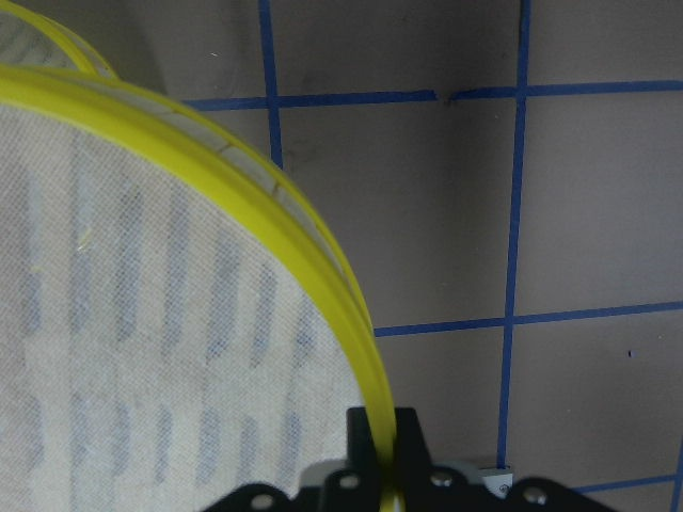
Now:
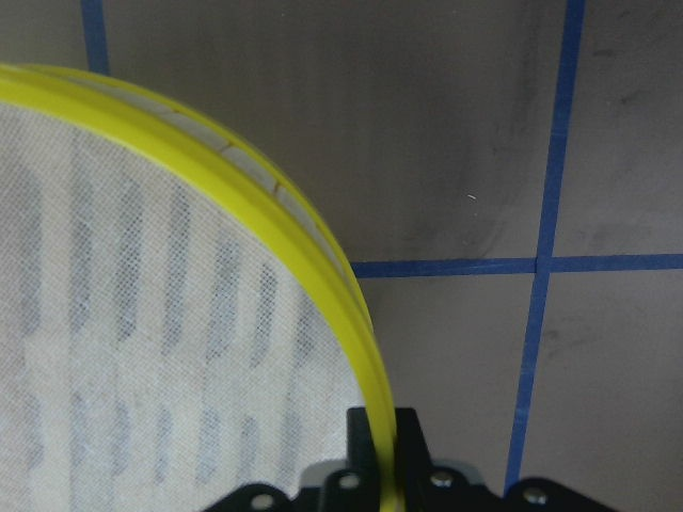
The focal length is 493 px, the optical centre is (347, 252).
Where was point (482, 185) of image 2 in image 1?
[219, 46]
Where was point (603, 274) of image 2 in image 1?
[315, 108]
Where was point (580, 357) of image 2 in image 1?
[313, 171]
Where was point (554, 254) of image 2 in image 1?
[278, 94]
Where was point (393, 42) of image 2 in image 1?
out of view
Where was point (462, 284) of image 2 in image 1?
[219, 117]
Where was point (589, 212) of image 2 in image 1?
[296, 64]
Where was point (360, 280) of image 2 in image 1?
hidden
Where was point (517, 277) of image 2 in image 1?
[255, 112]
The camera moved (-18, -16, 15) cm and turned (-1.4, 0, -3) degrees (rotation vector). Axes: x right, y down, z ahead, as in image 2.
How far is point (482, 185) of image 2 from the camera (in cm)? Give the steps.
In image 1: (219, 46)
Lens distortion: small
Without the rotation = (219, 46) rotated by (1.4, 0, 3) degrees = (229, 25)
Parallax in x = 229 - 482 = -253 px
Pixels from centre = 229 - 347 = -118 px
Depth = (focal length * move right - pixels from centre * move ahead) / parallax = (493 * (-18) - (-118) * 15) / (-253) = (-8874 - (-1770)) / (-253) = -7104 / (-253) = 28.1 cm
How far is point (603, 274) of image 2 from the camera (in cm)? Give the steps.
In image 1: (315, 108)
Lens distortion: small
Without the rotation = (315, 108) rotated by (1.4, 0, 3) degrees = (323, 93)
Parallax in x = 323 - 603 = -280 px
Pixels from centre = 323 - 347 = -24 px
Depth = (focal length * move right - pixels from centre * move ahead) / parallax = (493 * (-18) - (-24) * 15) / (-280) = (-8874 - (-360)) / (-280) = -8514 / (-280) = 30.4 cm
